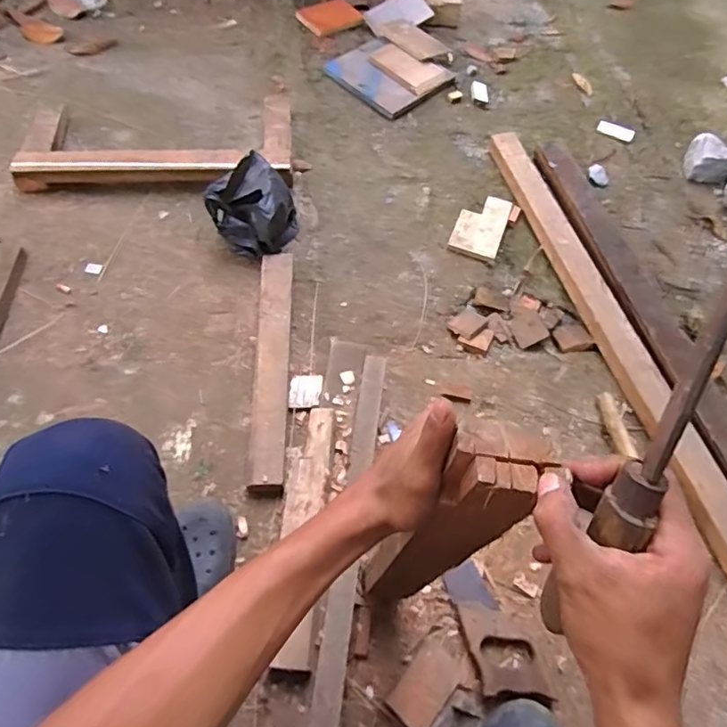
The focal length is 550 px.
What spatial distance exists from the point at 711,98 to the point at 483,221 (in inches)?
31.04

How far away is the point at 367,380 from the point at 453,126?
30.06 inches

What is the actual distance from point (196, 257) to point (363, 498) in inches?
33.86

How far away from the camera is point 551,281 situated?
1127mm

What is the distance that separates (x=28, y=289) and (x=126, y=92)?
627mm

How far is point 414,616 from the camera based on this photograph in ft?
2.737

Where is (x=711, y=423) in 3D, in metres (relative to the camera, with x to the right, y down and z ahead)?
(0.587, 0.098, 0.949)

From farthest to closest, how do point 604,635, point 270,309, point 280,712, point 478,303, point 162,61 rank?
point 162,61
point 478,303
point 270,309
point 280,712
point 604,635

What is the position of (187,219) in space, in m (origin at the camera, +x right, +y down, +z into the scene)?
(-0.375, -0.309, 1.144)

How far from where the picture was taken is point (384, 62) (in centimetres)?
137.2

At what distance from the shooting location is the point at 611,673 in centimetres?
28.3

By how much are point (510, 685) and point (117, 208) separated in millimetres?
1119

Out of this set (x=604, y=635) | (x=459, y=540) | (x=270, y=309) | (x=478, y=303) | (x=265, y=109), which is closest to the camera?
(x=604, y=635)

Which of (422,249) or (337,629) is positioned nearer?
(337,629)

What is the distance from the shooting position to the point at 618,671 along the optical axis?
0.281 m

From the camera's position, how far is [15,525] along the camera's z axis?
1.211 feet

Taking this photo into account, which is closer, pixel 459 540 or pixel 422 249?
pixel 459 540

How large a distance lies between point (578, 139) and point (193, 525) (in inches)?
47.93

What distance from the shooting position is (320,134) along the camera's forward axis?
1.278 meters

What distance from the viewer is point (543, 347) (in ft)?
3.527

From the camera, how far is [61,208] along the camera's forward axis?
1.135 metres

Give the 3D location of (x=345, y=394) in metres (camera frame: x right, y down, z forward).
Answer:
(-0.032, 0.049, 0.940)

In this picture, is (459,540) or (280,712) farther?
(459,540)
